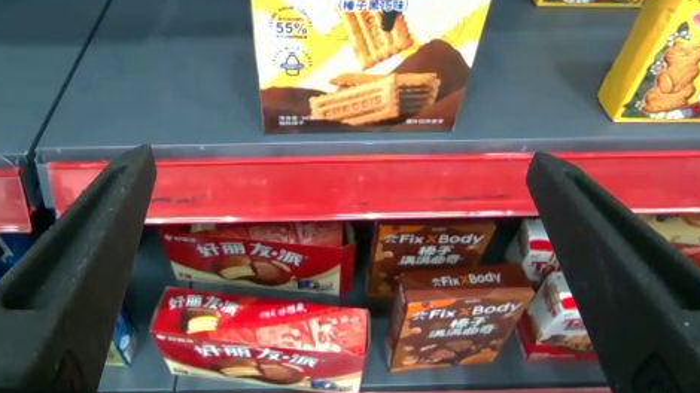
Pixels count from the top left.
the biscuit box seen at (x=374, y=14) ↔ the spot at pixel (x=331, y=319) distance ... 36.1cm
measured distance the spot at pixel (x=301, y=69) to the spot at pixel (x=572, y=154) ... 17.3cm
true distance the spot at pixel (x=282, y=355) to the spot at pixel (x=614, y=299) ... 46.7cm
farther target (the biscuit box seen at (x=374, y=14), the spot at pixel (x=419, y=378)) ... the spot at pixel (x=419, y=378)
